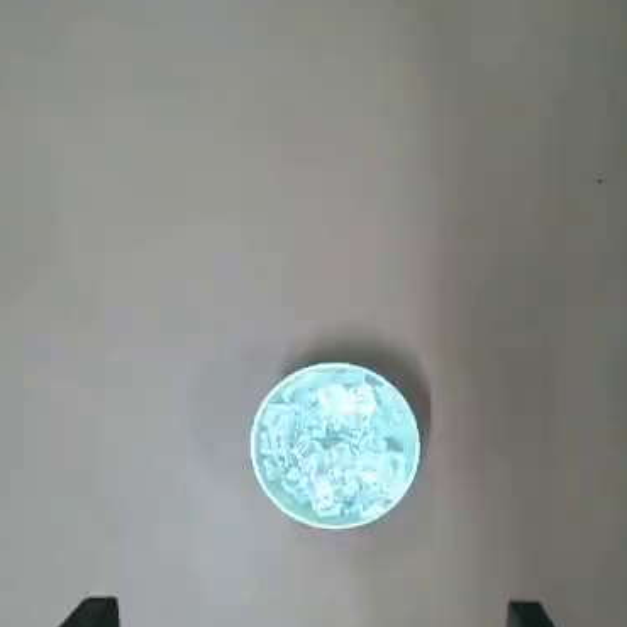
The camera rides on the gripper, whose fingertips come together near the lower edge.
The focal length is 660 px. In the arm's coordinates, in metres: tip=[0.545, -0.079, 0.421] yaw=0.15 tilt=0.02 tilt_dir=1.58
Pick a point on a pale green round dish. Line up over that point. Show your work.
Pale green round dish: at (336, 434)
Going straight down, the gripper lands at: (348, 410)
Offset right in the image ≈ -0.010 m
Offset up in the image ≈ -0.020 m
Image right, in the arm's axes = (cos(yaw), sin(yaw)) = (cos(0.15), sin(0.15)) = (0.989, 0.149)
Image up, in the arm's axes = (-sin(yaw), cos(yaw)) = (-0.149, 0.989)
Move = offset right × image right + offset up × image up = -0.010 × (0.989, 0.149) + (-0.020) × (-0.149, 0.989) = (-0.007, -0.021) m
Target = tip + move = (0.545, -0.079) + (-0.007, -0.021) = (0.538, -0.100) m
Distance to move = √((-0.007)² + (-0.021)²) = 0.022 m
Lined up before moving (within 0.02 m)? 0.022 ≥ 0.02, so no
